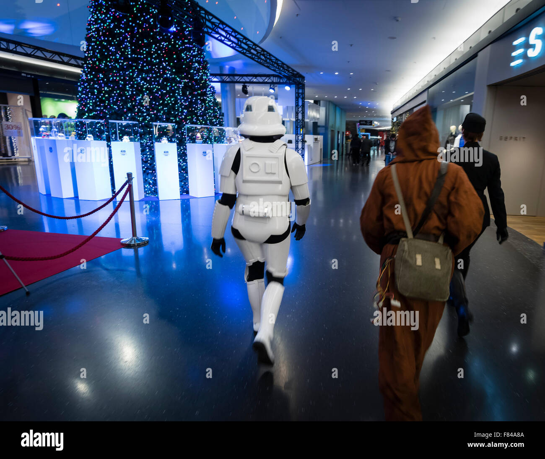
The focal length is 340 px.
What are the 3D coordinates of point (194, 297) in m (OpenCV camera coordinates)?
(-0.79, 0.68, 3.42)

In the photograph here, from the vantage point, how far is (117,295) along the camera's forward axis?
11.4 ft

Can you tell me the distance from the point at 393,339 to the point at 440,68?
44.1 feet

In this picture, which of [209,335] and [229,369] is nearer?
[229,369]

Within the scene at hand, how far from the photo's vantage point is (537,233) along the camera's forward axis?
5.95 m

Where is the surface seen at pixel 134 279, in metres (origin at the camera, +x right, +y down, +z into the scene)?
(-1.57, 0.57, 3.86)

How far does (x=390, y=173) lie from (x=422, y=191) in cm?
18

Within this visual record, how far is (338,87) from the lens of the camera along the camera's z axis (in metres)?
21.1

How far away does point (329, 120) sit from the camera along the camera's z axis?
1189 inches

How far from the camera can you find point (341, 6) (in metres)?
8.63

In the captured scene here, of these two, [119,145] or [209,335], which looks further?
[119,145]

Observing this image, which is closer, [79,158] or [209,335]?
[209,335]

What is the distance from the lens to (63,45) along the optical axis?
50.2 ft

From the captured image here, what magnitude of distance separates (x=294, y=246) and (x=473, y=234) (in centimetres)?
363

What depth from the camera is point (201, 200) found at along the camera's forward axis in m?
9.01

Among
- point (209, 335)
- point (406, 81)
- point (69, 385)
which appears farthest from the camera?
point (406, 81)

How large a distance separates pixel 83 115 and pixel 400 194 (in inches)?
374

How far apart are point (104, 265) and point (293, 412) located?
10.8 ft

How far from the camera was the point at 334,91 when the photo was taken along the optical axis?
2294 centimetres

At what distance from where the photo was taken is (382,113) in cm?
3981

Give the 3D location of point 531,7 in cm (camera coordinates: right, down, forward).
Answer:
(416, -355, 546)

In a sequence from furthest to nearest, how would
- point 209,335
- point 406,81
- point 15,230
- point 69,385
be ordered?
point 406,81 > point 15,230 > point 209,335 > point 69,385

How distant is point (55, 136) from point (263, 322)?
29.6ft
